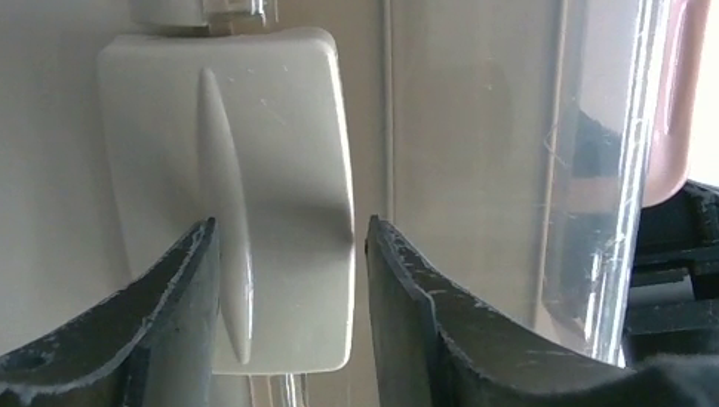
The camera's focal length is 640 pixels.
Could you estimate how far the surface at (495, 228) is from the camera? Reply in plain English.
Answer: The camera is separated from the surface at (495, 228) by 18.0 centimeters.
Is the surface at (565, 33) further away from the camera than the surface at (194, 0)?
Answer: Yes
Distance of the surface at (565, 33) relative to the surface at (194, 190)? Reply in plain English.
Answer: The surface at (565, 33) lies at a distance from the surface at (194, 190) of about 9.5 centimeters.
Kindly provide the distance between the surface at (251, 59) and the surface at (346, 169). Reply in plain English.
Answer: The distance separating the surface at (251, 59) and the surface at (346, 169) is roughly 3.3 centimeters.
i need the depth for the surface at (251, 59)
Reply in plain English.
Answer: Seen from the camera, the surface at (251, 59) lies at a depth of 13.3 centimeters.
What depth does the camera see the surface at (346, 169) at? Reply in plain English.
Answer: The depth of the surface at (346, 169) is 14.6 centimeters.
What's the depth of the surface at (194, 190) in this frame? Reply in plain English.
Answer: The surface at (194, 190) appears at a camera distance of 14.7 centimeters.
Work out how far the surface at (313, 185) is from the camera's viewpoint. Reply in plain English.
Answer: In camera coordinates, the surface at (313, 185) has a depth of 14.6 centimeters.
